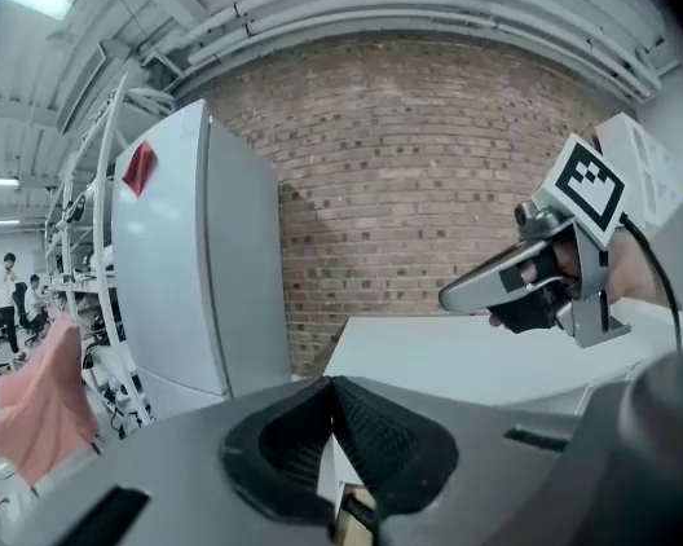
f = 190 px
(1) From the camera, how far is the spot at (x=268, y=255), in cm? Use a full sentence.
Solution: The spot at (x=268, y=255) appears at a camera distance of 82.4 cm.
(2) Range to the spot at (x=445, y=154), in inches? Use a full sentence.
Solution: In this image, the depth of the spot at (x=445, y=154) is roughly 33.2 in.
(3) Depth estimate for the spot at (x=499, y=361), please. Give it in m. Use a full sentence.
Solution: The spot at (x=499, y=361) lies at roughly 0.516 m from the camera.
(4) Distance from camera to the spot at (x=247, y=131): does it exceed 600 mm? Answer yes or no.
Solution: yes
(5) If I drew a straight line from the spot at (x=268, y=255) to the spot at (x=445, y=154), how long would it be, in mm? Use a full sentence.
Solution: Measured point to point, the spot at (x=268, y=255) and the spot at (x=445, y=154) are 987 mm apart.
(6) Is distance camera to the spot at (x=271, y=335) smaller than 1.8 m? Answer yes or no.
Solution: yes
